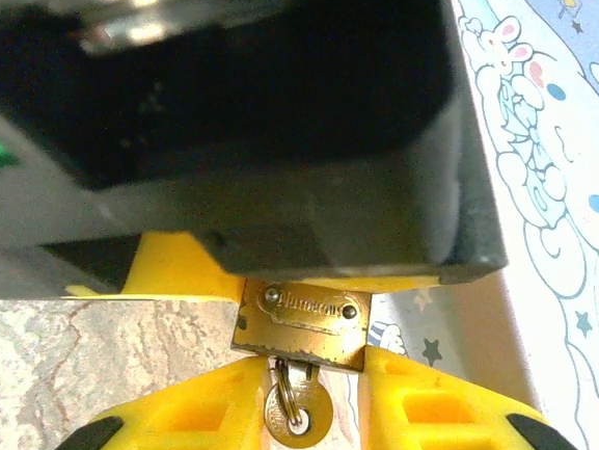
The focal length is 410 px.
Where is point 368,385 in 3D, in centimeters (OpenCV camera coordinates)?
(1.3, 3.0, 7.5)

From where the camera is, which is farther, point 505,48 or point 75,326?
point 505,48

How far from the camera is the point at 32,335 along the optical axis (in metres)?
0.11

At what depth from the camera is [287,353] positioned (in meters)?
0.08

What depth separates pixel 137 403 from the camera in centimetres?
7.0

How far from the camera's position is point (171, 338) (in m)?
0.12

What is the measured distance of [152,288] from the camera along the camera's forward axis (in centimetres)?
6.8

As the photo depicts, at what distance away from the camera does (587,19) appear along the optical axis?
1.099 feet

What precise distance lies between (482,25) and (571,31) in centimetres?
11.8

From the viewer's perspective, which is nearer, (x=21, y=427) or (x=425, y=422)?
(x=425, y=422)

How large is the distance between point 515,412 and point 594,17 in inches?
16.40

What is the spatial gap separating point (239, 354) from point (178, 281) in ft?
0.20

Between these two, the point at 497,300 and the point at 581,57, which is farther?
the point at 581,57

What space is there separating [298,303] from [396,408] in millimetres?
29

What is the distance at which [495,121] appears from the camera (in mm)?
226

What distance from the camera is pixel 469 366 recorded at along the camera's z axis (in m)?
0.16

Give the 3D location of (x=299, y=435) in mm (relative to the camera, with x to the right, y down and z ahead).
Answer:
(0, 44, 85)

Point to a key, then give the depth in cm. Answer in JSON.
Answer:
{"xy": [300, 414], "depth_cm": 8.6}
